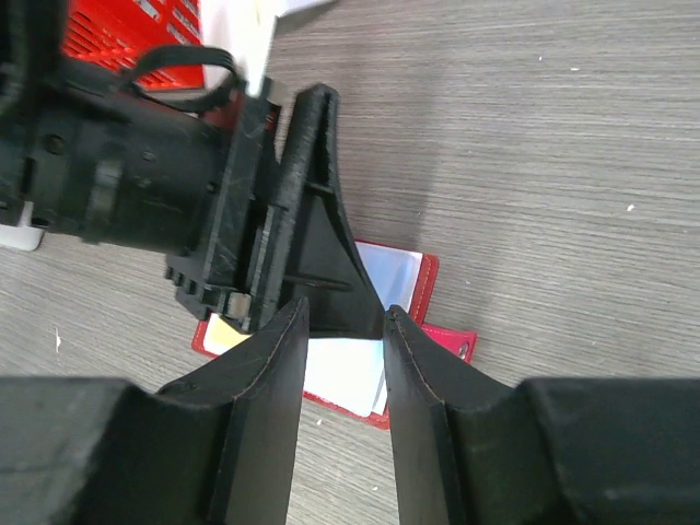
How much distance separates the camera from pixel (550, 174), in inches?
9.4
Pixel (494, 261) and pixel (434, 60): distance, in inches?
5.8
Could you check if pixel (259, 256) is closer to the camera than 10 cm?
No.
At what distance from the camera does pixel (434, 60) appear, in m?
0.288
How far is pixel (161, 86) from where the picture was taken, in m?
0.373
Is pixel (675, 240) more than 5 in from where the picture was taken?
Yes.
